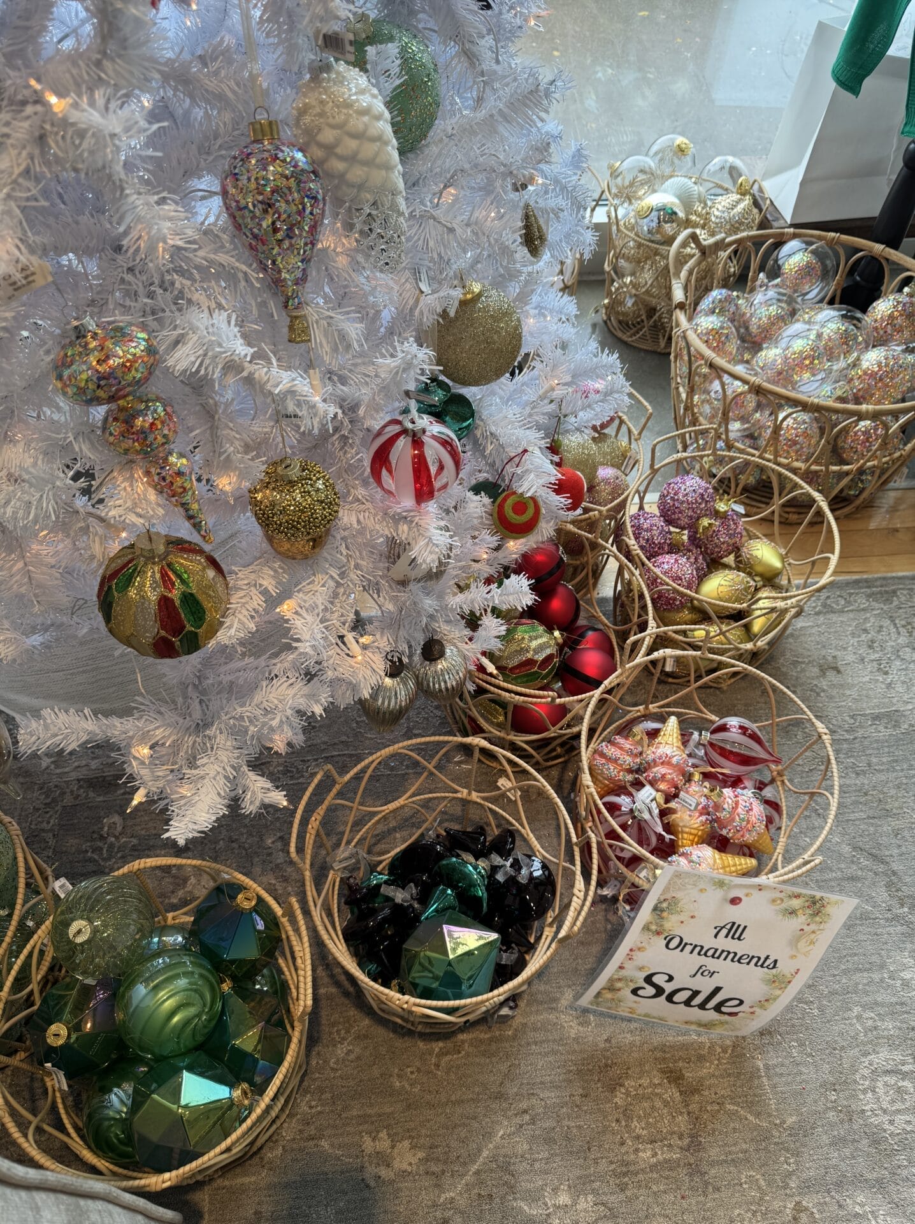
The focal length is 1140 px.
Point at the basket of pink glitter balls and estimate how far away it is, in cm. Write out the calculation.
Pixel: (722, 552)
Endpoints: (692, 432), (751, 662)
Size in the image = √((751 − 692)² + (662 − 432)²) = 237 px
Real size ≈ 27.3 cm
Depth = focal length × real size ÷ size in the image = 1140 × 27.3 ÷ 237 = 131.3 cm
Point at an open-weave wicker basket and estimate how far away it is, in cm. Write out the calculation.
Pixel: (415, 811)
Endpoints: (297, 814), (594, 890)
Size in the image = √((594 − 297)² + (890 − 814)²) = 307 px
Real size ≈ 31.8 cm
Depth = focal length × real size ÷ size in the image = 1140 × 31.8 ÷ 307 = 118.1 cm
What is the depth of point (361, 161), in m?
0.815
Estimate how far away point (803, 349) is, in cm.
142.5
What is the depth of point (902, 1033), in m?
1.085
